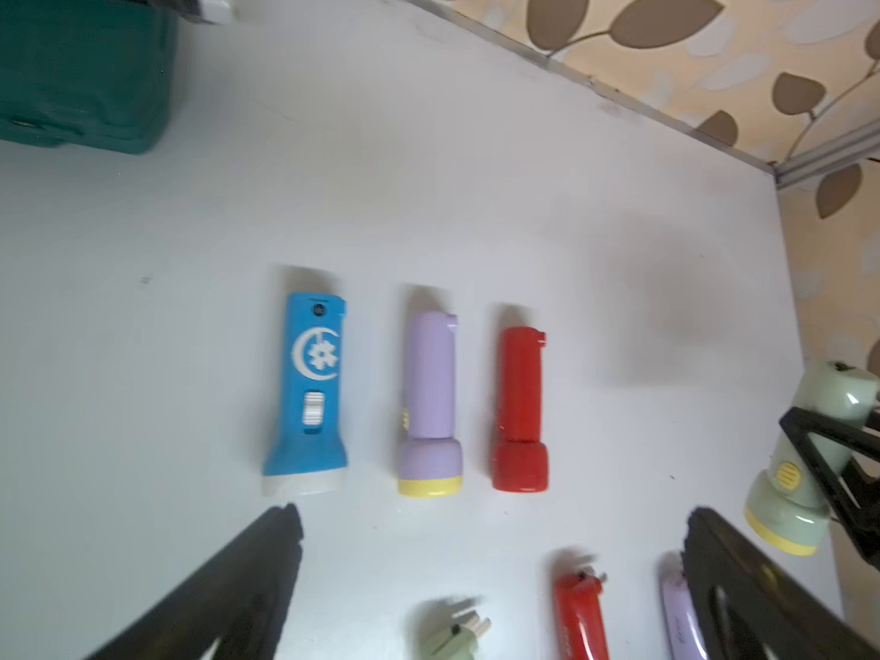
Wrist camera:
For the fingers to line up with the red flashlight at (519, 454), the hand should shift 21 mm right.
I need to move sideways to line up with the purple flashlight at (432, 451), and the move is 41 mm left.
Moving straight along its axis, the tool tip reaches the level of the red flashlight at (519, 454) after 159 mm.
